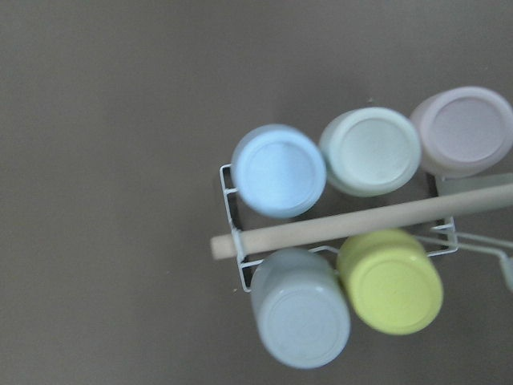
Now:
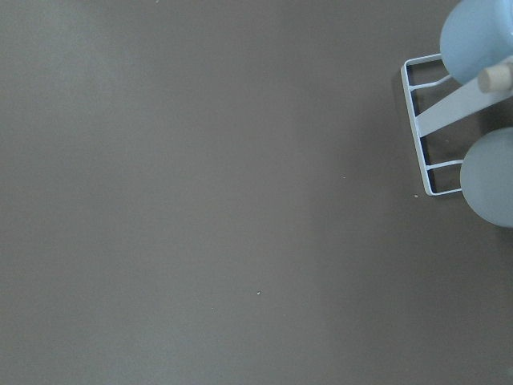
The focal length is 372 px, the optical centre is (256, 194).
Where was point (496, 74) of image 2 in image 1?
[220, 245]
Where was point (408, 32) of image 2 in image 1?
[228, 136]
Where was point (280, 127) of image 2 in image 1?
[104, 224]
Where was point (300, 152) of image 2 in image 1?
[125, 249]
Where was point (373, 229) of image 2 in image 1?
[195, 324]
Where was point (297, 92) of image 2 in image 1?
[122, 189]
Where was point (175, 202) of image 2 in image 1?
out of view
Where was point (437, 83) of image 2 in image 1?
hidden
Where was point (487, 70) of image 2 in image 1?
[214, 240]
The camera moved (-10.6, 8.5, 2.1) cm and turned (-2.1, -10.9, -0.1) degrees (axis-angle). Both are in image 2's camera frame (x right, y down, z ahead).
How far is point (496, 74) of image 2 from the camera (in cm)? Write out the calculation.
In image 1: (220, 245)
Lens distortion: small
Without the rotation = (220, 245) rotated by (2.1, 10.9, 0.1) degrees = (291, 231)
Shift in x = 291 - 496 = -205 px
Pixels from centre = 291 - 256 = 35 px
Depth = (focal length · move right - pixels from centre · move ahead) / shift = (372 · (-10.6) - 35 · 2.1) / (-205) = (-3943.2 - 73.5) / (-205) = -4016.7 / (-205) = 19.6 cm
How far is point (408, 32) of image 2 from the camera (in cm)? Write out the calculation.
In image 1: (228, 136)
Lens distortion: small
Without the rotation = (228, 136) rotated by (2.1, 10.9, 0.1) degrees = (299, 122)
Shift in x = 299 - 408 = -109 px
Pixels from centre = 299 - 256 = 43 px
Depth = (focal length · move right - pixels from centre · move ahead) / shift = (372 · (-10.6) - 43 · 2.1) / (-109) = (-3943.2 - 90.3) / (-109) = -4033.5 / (-109) = 37.0 cm
